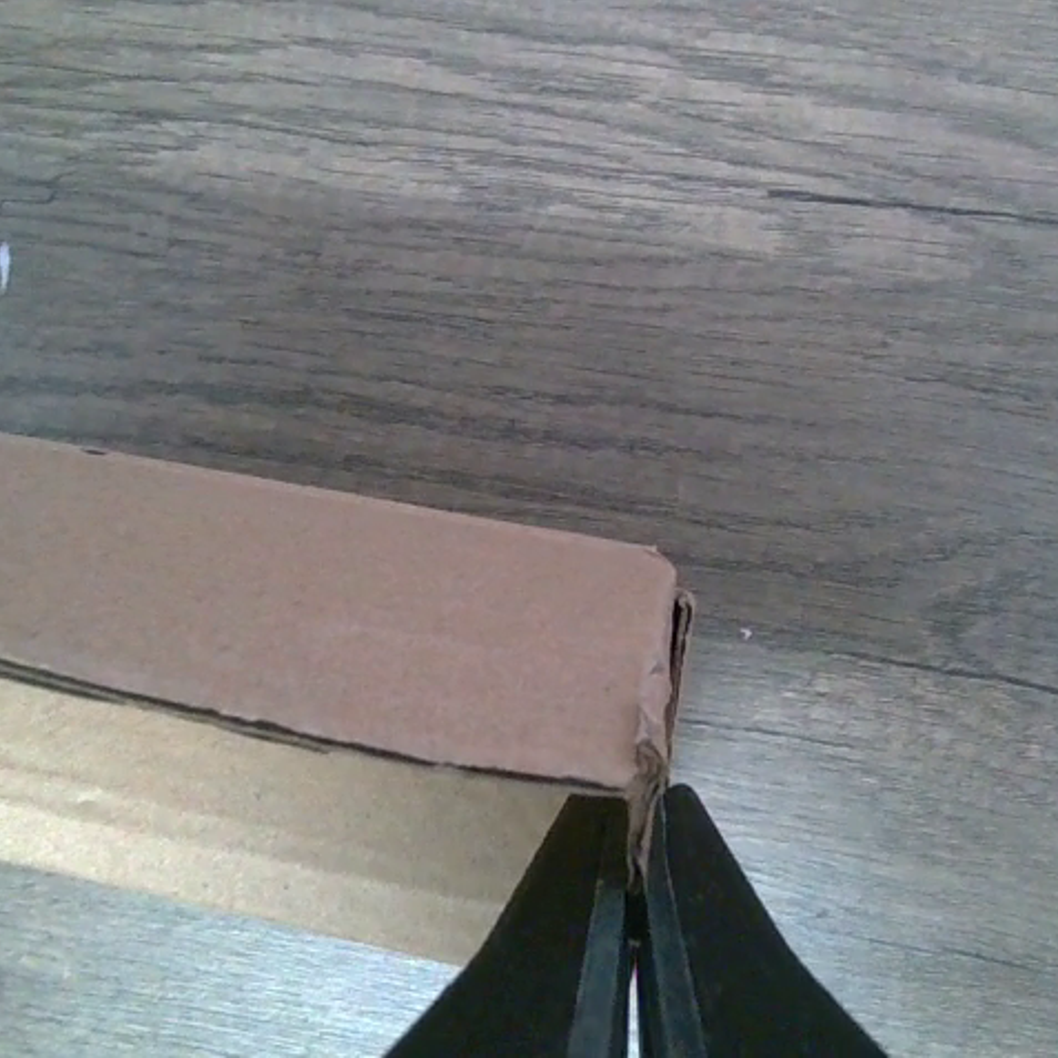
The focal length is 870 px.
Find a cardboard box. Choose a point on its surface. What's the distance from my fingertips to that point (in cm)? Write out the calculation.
Where the fingertips would meet: at (631, 838), depth ≈ 9.5 cm
Cardboard box: at (120, 613), depth ≈ 10.0 cm
Ahead = object depth − fingertip depth = 10.0 − 9.5 = 0.5 cm
Right of the fingertips ≈ -5.9 cm
Down from the fingertips ≈ -2.4 cm
Total distance = √(ahead² + right² + down²) = √(0.5² + (-5.9)² + (-2.4)²) = 6.4 cm
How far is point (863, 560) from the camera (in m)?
0.195
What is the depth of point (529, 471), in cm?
20.2
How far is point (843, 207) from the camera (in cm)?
19.9
